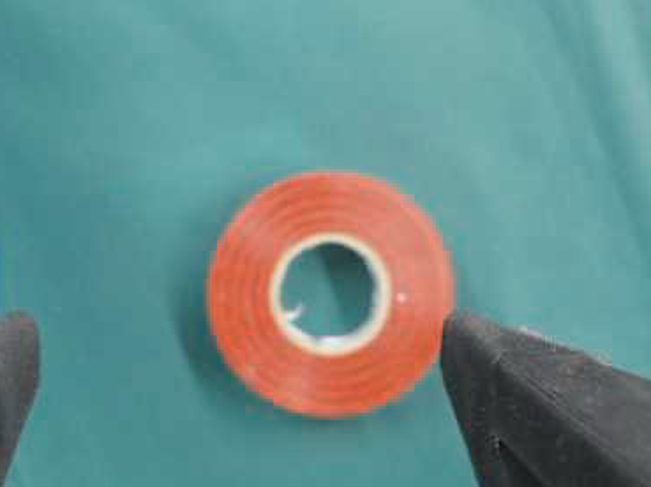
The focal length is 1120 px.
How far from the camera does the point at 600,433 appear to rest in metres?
0.112

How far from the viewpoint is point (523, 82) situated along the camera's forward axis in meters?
0.371

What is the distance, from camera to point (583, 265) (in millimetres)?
372

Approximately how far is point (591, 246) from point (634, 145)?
3.5cm

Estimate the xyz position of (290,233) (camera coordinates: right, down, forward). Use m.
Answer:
(-0.011, -0.003, 0.347)

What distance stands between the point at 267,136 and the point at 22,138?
0.260 ft

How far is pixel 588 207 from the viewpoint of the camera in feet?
1.220

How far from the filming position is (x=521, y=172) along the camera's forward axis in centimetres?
37.0

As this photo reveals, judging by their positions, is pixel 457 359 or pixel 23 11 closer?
pixel 457 359

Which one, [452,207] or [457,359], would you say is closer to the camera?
[457,359]

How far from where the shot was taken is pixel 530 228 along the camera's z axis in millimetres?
370

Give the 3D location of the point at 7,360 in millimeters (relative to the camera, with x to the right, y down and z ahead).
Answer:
(-42, 16, 146)

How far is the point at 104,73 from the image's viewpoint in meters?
0.360

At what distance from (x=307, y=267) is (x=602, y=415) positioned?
0.247 m

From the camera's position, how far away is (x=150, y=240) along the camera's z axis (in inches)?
14.20

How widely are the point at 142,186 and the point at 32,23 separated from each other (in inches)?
2.47

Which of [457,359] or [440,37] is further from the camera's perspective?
[440,37]

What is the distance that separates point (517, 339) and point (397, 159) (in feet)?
0.731

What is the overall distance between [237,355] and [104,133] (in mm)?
84

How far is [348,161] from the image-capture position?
0.366 metres

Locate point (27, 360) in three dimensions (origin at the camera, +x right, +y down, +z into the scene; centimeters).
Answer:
(-4.2, 1.7, 15.7)
